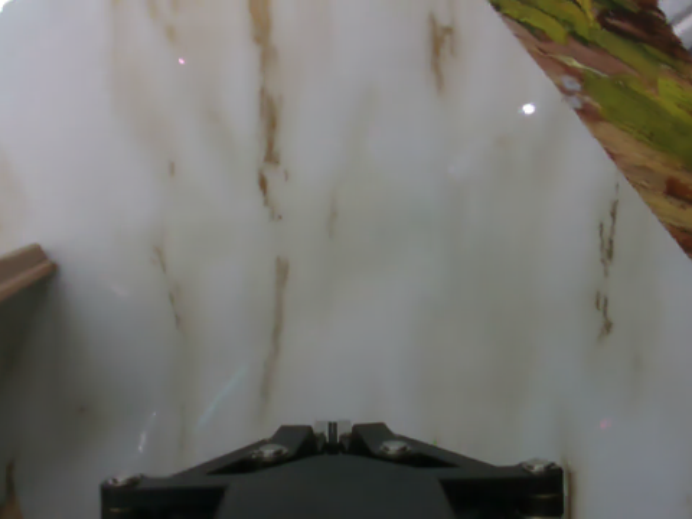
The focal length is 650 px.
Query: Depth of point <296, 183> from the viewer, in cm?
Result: 33.5
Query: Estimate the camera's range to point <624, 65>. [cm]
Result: 34.3
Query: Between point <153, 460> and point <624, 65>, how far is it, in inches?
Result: 12.4
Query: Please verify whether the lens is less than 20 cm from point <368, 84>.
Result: nope
